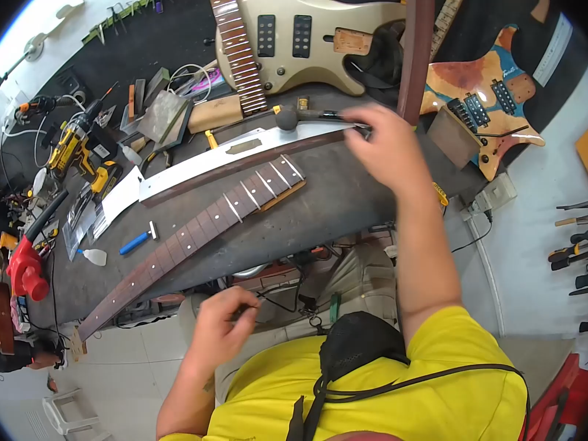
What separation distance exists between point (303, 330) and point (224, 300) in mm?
279

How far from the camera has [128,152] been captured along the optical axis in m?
0.42

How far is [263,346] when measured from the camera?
469mm

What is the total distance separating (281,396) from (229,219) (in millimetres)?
289

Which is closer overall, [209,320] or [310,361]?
[209,320]

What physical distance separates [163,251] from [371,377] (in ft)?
1.27

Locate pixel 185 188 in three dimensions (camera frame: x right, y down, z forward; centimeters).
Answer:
(-21.9, -6.6, 42.0)

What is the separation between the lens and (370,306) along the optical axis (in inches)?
19.38

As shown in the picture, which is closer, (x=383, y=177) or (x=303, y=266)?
(x=383, y=177)

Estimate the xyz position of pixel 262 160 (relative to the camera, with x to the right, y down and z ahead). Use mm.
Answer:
(-60, -117, 423)

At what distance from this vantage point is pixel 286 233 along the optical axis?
385 mm

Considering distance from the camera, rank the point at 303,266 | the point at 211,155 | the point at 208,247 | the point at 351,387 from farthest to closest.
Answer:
the point at 303,266 > the point at 211,155 > the point at 208,247 > the point at 351,387

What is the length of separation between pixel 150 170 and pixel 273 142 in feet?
0.97

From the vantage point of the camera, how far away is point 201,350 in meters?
0.26

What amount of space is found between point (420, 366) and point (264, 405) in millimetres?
203

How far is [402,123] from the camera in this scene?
9.79 inches

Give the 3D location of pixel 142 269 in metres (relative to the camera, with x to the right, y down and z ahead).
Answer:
(-0.286, 0.089, 0.349)

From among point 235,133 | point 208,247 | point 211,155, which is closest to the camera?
point 208,247

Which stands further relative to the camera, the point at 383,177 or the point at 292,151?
the point at 292,151

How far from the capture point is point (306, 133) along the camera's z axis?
42.6 centimetres

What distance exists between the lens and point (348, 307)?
0.52 metres

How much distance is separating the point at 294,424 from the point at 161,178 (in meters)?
0.48

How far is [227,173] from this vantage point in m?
0.43
